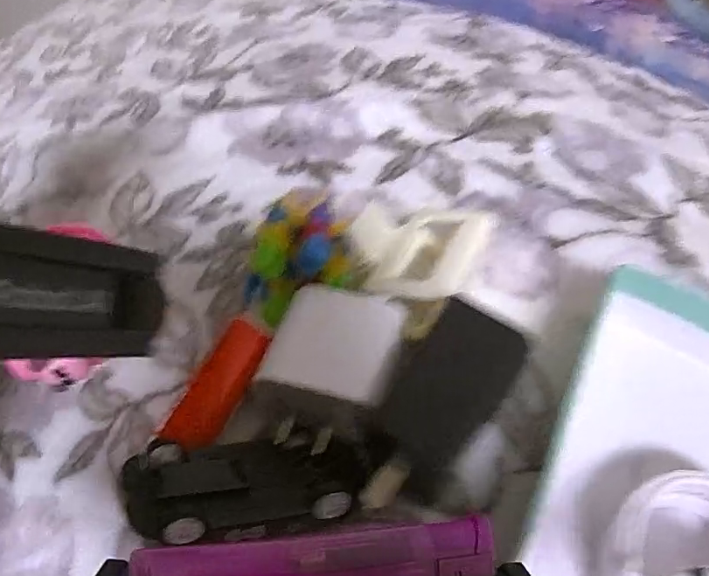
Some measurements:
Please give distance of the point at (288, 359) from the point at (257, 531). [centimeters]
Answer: About 5.4 cm.
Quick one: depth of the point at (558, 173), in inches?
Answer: Its depth is about 10.5 in.
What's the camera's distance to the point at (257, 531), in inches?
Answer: Maybe 5.7 in.
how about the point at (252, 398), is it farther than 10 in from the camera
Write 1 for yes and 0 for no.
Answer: 0
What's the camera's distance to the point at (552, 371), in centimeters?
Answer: I'd say 19.0 cm.
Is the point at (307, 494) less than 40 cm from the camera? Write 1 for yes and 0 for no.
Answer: 1
